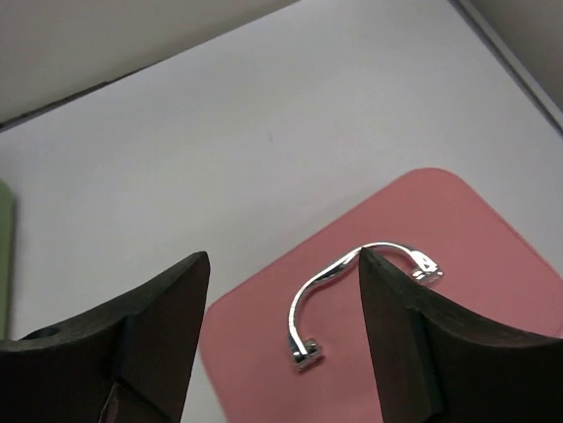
The Euclidean distance from the surface at column 443, row 338 to the surface at column 169, row 81 measures 548 millimetres.
The surface at column 181, row 41 sits 572 millimetres from the camera.
As the crow flies, the surface at column 230, row 270 to the surface at column 85, row 212 is 214 millimetres.
